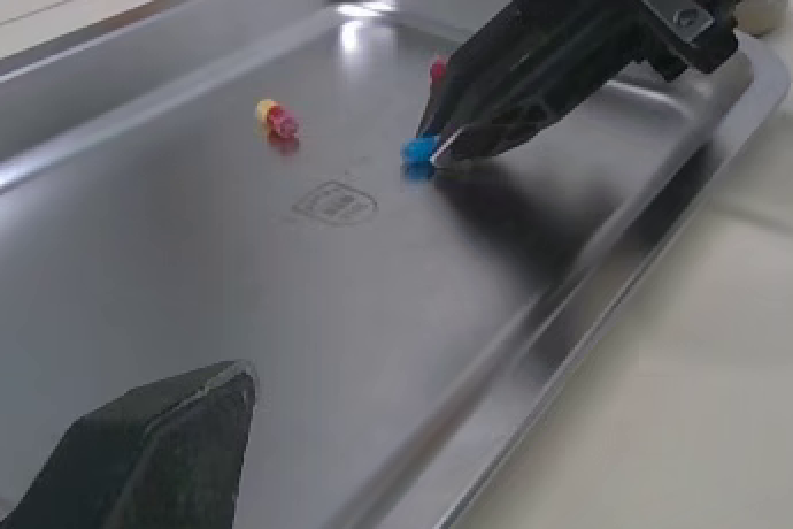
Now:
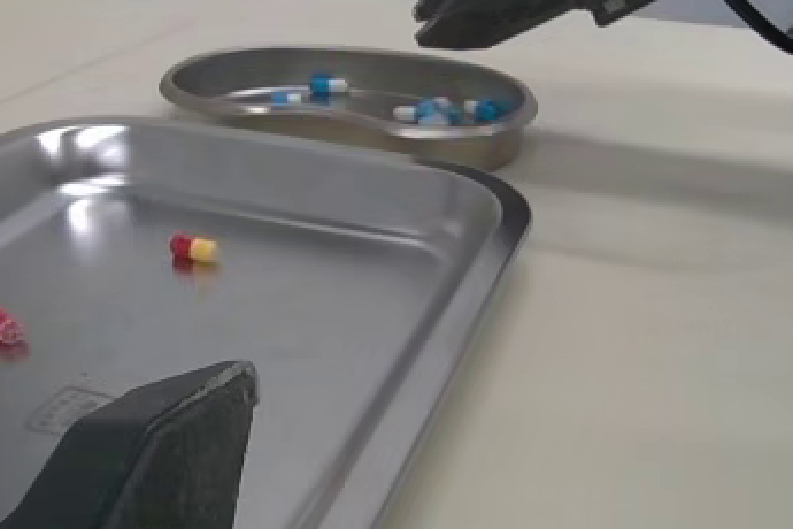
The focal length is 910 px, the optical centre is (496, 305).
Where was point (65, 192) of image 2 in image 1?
[341, 11]
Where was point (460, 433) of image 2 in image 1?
[684, 282]
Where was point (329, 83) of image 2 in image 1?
out of view
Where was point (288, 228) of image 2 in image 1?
hidden
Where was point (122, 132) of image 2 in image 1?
out of view
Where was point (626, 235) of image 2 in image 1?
out of view
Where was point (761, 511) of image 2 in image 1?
out of view
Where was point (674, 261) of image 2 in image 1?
out of view
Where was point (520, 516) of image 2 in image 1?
[732, 366]
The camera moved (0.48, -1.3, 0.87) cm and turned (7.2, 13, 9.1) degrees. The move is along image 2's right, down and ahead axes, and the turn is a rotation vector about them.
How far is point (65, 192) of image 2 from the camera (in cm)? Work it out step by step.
In image 1: (341, 11)
Lens distortion: small
Without the rotation = (341, 11) rotated by (-7.2, -13, -9.1) degrees = (87, 162)
Parallax in y = 162 − 192 = -30 px
Pixels from centre = 162 − 305 = -143 px
Depth = (focal length × move down − pixels from centre × move ahead) ÷ parallax = (910 × (-1.3) − (-143) × 0.87) ÷ (-30) = (-1183 − (-124.41)) ÷ (-30) = -1058.59 ÷ (-30) = 35.3 cm
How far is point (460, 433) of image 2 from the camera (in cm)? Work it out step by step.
In image 1: (684, 282)
Lens distortion: small
Without the rotation = (684, 282) rotated by (-7.2, -13, -9.1) degrees = (479, 383)
Parallax in y = 383 − 433 = -50 px
Pixels from centre = 383 − 305 = 78 px
Depth = (focal length × move down − pixels from centre × move ahead) ÷ parallax = (910 × (-1.3) − 78 × 0.87) ÷ (-50) = (-1183 − 67.86) ÷ (-50) = -1250.86 ÷ (-50) = 25.0 cm
